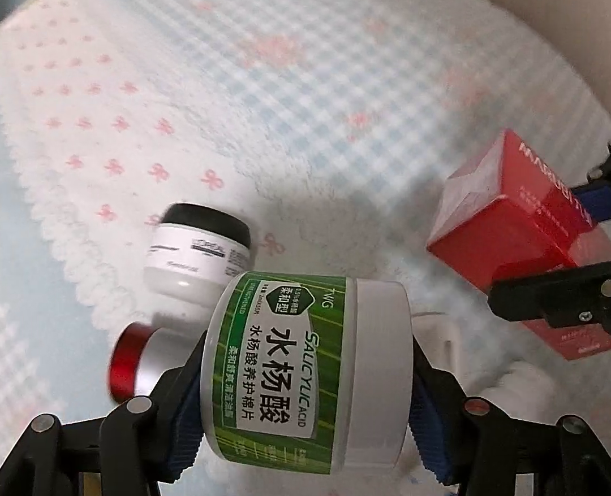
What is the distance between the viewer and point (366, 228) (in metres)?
0.24

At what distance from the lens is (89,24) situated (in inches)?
12.13

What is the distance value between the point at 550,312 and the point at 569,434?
2.52 inches

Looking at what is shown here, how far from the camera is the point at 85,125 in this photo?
26.3 centimetres

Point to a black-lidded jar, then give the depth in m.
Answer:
[199,257], 0.191 m

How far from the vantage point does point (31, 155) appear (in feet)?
0.83

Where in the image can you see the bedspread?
(309,74)

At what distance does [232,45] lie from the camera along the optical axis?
0.29m

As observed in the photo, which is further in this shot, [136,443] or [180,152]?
[180,152]

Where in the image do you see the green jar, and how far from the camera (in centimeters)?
(303,374), 9.1 centimeters

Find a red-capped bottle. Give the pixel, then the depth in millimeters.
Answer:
[137, 366], 157 millimeters

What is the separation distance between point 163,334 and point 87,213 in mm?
137

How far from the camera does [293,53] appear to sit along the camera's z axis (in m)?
0.29

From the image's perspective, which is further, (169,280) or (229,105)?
(229,105)

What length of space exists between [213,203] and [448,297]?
17.8 cm

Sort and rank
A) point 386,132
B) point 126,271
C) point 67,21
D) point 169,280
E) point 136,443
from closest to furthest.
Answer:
point 136,443, point 169,280, point 126,271, point 386,132, point 67,21

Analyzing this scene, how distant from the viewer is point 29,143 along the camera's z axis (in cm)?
25.8

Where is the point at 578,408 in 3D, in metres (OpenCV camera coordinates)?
(0.221, 0.128, 0.194)

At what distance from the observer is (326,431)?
0.286 ft

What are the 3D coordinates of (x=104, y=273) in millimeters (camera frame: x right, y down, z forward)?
(-147, 17, 225)

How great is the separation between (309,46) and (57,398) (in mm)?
371
